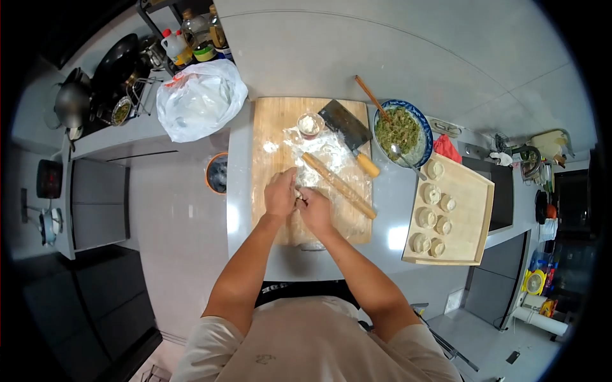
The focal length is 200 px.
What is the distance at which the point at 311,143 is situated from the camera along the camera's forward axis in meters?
0.569

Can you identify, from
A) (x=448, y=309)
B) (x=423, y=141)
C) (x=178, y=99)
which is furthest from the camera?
(x=448, y=309)

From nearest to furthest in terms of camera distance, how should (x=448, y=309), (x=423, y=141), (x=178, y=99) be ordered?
(x=178, y=99), (x=423, y=141), (x=448, y=309)

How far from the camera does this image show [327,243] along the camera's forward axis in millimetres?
458

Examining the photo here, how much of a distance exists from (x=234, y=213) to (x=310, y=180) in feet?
0.822

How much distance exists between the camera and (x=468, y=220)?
2.095 feet

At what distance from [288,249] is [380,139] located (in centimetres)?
45.2

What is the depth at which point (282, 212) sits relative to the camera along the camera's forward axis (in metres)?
0.494

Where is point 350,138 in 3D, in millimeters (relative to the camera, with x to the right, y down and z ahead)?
(138, -167, 571)

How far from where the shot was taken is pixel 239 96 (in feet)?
1.570

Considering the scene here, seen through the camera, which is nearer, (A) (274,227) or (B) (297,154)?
(A) (274,227)

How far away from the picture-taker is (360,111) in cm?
58.4

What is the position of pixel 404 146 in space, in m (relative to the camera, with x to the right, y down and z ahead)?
(0.340, -0.160, 0.595)

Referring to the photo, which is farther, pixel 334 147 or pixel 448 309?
pixel 448 309

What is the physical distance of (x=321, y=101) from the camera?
1.902ft

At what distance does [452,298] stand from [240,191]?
237.1cm

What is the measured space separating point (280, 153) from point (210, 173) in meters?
0.723

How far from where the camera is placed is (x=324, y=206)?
19.16 inches

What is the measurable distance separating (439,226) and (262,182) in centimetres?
64.2

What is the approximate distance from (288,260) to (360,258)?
241mm

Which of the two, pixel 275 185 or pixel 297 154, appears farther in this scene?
pixel 297 154

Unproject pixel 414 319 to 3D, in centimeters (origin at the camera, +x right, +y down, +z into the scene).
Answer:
(21.9, 25.4, 28.6)

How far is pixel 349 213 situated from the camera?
1.858 ft
